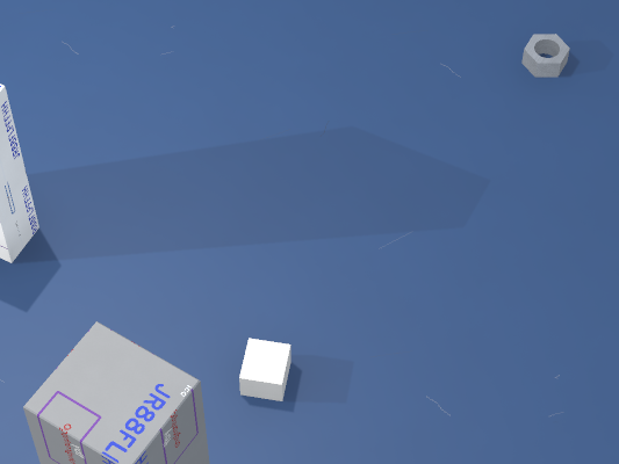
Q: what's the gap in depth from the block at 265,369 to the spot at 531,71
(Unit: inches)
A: 8 in
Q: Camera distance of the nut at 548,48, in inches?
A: 49 in
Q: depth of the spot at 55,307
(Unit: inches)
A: 43 in
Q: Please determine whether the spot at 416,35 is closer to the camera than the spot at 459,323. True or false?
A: false
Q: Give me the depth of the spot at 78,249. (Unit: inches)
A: 45 in
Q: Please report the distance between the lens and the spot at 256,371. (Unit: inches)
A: 41 in
